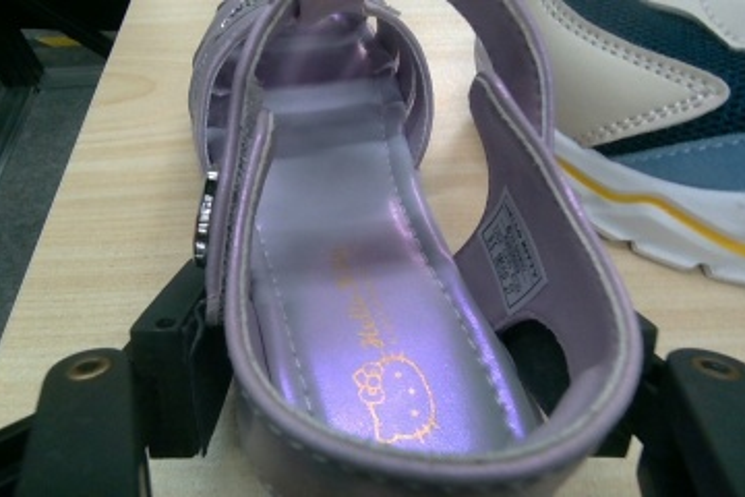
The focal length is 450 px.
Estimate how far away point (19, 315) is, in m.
0.12
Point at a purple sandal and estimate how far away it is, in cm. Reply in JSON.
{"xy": [394, 408], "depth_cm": 7.5}
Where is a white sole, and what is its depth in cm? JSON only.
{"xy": [696, 228], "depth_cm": 11.6}
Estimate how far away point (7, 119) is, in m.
1.05
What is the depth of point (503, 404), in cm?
7.6
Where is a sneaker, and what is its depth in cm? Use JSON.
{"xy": [659, 61], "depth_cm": 10.6}
